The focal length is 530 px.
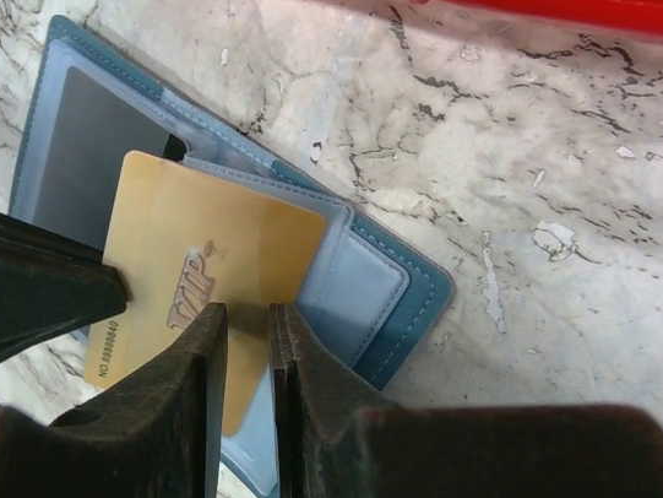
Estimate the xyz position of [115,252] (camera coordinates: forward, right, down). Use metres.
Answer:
(0.151, -0.064, 0.001)

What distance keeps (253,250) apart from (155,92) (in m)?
0.060

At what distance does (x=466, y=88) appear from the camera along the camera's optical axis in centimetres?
12.0

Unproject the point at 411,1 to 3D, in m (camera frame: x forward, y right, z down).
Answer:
(0.122, 0.018, -0.056)

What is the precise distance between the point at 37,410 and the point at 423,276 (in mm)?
217

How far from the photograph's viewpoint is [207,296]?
0.150m

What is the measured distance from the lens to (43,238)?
0.136 m

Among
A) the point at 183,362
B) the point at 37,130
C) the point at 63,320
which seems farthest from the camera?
the point at 37,130

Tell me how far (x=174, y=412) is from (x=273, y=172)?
0.085 m

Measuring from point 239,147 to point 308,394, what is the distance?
0.283 feet

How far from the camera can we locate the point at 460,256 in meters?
0.128

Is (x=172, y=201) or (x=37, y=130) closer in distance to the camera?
(x=172, y=201)

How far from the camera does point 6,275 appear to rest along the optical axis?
12.6 cm

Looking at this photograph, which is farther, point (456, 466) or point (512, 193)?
point (512, 193)

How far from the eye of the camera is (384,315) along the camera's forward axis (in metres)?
0.136

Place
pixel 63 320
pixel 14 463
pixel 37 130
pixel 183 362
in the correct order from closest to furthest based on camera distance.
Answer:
pixel 14 463 < pixel 183 362 < pixel 63 320 < pixel 37 130

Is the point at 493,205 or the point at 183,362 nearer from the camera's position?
the point at 183,362

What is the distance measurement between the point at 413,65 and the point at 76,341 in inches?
7.03

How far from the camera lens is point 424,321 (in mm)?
133

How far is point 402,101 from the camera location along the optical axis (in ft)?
0.418

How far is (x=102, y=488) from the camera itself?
4.7 cm

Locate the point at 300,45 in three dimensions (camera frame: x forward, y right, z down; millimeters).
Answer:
(137, -8, -53)

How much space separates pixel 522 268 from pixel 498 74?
42 mm
